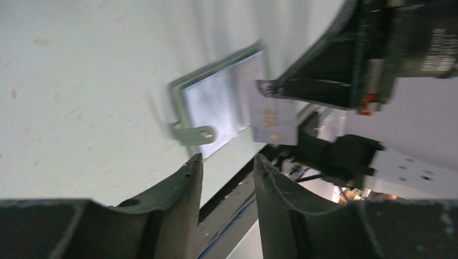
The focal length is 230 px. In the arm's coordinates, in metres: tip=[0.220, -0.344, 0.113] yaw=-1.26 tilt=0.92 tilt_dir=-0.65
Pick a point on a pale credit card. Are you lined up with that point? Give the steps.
Pale credit card: at (272, 111)
Going straight down, the gripper lands at: (142, 119)
Error right in the image ≈ 0.133 m
Error up in the image ≈ -0.012 m, after correcting for the viewing angle (in raw pixels, the point is above the landing spot)
Image right, in the arm's axes = (cos(yaw), sin(yaw)) = (cos(-1.26), sin(-1.26)) = (0.306, -0.952)
Image up, in the arm's axes = (-sin(yaw), cos(yaw)) = (0.952, 0.306)
Move = error right × image right + error up × image up = 0.133 × (0.306, -0.952) + (-0.012) × (0.952, 0.306) = (0.029, -0.130) m
Goal = tip + move = (0.220, -0.344) + (0.029, -0.130) = (0.249, -0.474) m
Length of the move = √(0.029² + (-0.130)²) = 0.133 m
Lined up (within 0.02 m)? 0.133 ≥ 0.02, so no
